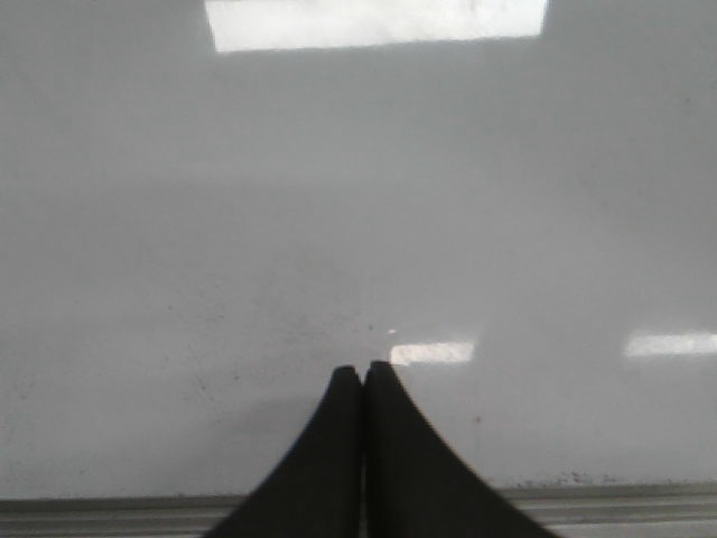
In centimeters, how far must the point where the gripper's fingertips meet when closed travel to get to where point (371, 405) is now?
2.4

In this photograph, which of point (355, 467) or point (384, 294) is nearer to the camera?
point (355, 467)

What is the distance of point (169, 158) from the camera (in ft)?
0.540

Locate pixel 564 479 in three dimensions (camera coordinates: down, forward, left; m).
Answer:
(0.059, 0.146, -0.053)

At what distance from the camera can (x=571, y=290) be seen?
165mm

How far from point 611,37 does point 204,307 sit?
0.145 metres

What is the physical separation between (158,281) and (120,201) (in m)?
0.027

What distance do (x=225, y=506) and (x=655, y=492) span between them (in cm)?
11.1

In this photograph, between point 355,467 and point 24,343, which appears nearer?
point 355,467

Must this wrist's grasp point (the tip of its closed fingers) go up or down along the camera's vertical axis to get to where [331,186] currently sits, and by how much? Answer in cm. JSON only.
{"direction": "up", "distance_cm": 5.3}

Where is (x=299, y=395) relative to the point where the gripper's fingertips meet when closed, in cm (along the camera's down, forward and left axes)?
(0.8, 4.2, 1.9)

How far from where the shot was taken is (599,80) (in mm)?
166

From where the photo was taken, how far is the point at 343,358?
0.162 meters

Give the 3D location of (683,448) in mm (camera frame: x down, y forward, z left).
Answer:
(52, 149, -87)

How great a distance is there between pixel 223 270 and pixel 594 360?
0.112 m

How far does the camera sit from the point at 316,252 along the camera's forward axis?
0.166 meters

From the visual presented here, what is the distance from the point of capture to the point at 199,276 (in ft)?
0.537

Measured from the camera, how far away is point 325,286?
165mm

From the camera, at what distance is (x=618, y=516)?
0.455ft

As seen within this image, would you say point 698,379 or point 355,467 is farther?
point 698,379

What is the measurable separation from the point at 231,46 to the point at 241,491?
12.6 centimetres

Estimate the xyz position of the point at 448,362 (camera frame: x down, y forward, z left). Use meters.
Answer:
(0.031, 0.161, -0.025)

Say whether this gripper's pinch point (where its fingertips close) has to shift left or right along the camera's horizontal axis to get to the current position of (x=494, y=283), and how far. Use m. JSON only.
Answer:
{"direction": "right", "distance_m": 0.039}

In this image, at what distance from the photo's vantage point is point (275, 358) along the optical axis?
6.37 inches

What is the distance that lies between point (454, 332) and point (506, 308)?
0.017 m
